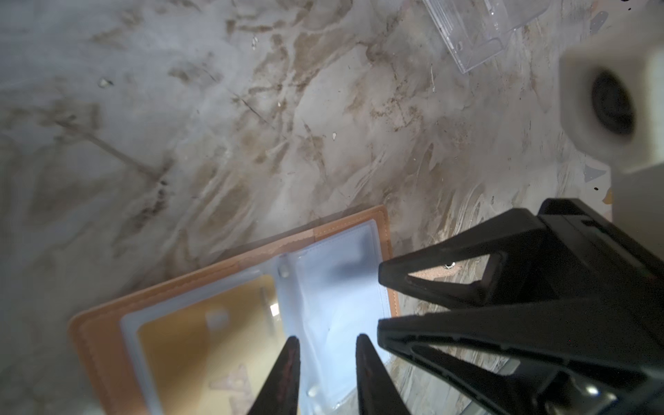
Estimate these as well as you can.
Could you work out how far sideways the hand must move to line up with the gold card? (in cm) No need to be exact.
It comes to 5cm to the left.
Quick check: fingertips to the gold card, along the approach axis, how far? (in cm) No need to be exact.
Estimated 1cm.
